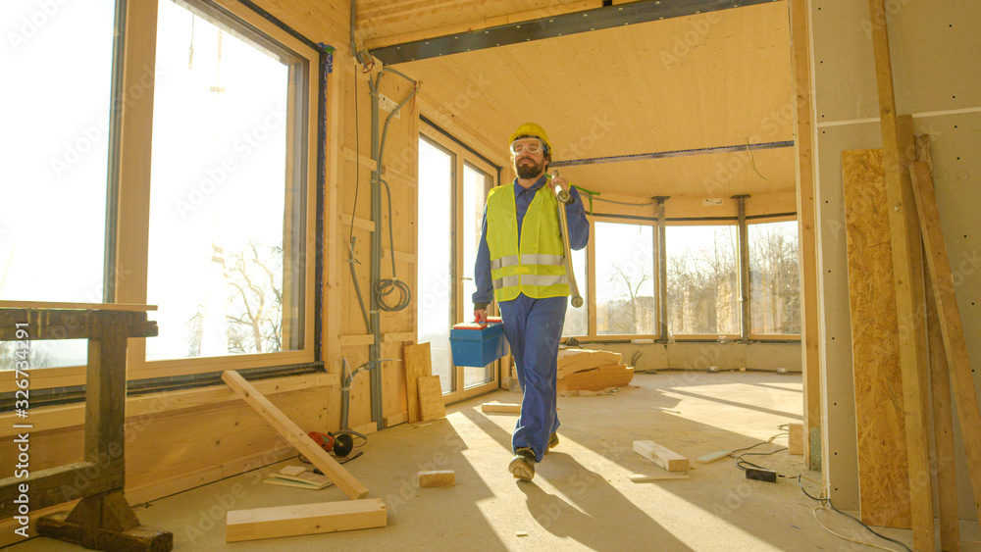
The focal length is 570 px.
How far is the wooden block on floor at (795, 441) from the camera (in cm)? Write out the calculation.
Edges: (796, 423), (795, 455)
Actual size ≈ 21.0 cm
Size in pixels = √((796 - 795)² + (455 - 423)²) = 32 px
Depth = focal length · actual size / size in pixels = 570 · 21.0 / 32 = 374.1 cm
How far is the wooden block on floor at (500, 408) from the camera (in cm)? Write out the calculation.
Edges: (480, 406), (521, 408)
Actual size ≈ 39.3 cm
Size in pixels = √((521 - 480)² + (408 - 406)²) = 41 px
Depth = focal length · actual size / size in pixels = 570 · 39.3 / 41 = 546.4 cm
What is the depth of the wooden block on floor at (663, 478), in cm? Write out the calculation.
Edges: (628, 479), (690, 476)
Actual size ≈ 33.7 cm
Size in pixels = √((690 - 628)² + (479 - 476)²) = 62 px
Depth = focal length · actual size / size in pixels = 570 · 33.7 / 62 = 309.8 cm
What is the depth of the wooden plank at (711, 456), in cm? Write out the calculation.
Edges: (697, 462), (730, 450)
Actual size ≈ 22.1 cm
Size in pixels = √((730 - 697)² + (462 - 450)²) = 35 px
Depth = focal length · actual size / size in pixels = 570 · 22.1 / 35 = 359.9 cm
